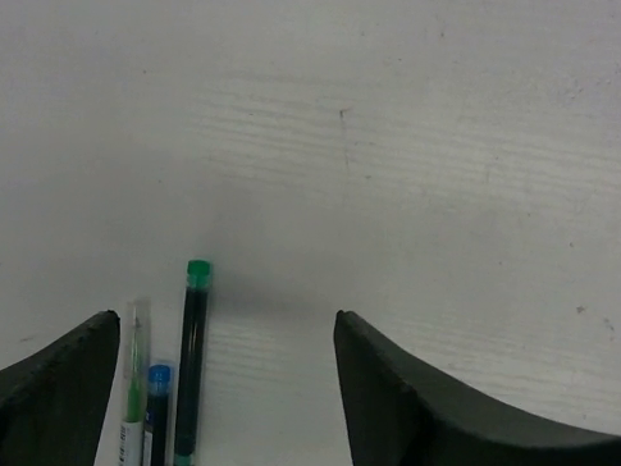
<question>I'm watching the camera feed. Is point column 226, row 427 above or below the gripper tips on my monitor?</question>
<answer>below</answer>
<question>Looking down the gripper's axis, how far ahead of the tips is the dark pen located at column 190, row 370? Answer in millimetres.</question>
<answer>20 mm</answer>
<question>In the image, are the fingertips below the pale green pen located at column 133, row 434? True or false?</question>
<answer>false</answer>
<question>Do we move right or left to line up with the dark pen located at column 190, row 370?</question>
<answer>left</answer>
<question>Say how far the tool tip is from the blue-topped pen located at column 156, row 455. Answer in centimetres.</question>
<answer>11.2 cm</answer>
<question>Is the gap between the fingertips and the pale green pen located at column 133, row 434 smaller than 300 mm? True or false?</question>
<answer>true</answer>
